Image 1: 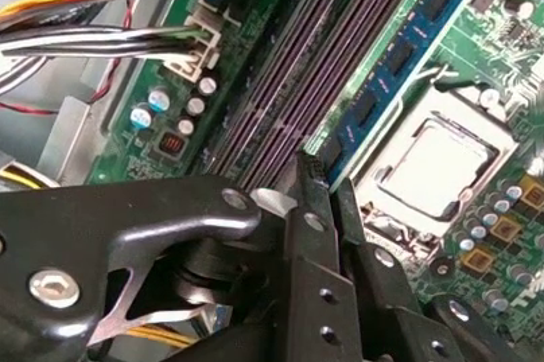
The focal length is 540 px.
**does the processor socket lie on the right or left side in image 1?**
Right

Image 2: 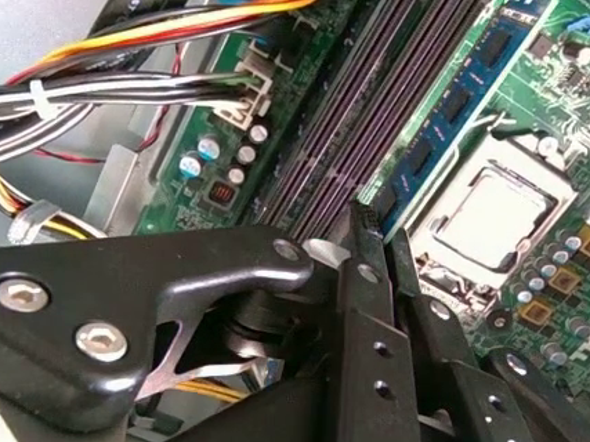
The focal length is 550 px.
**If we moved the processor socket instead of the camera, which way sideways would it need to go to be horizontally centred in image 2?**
Left

